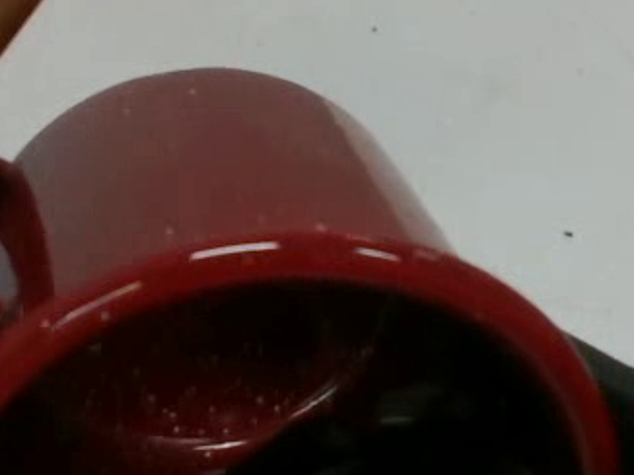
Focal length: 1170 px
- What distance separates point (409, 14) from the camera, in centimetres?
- 51.7 centimetres or so.
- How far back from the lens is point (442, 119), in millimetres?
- Estimated at 485 millimetres.
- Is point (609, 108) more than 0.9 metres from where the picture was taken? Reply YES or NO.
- NO
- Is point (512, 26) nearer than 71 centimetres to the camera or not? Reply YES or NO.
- YES
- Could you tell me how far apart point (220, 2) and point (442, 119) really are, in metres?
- Somewhere around 0.128 metres.
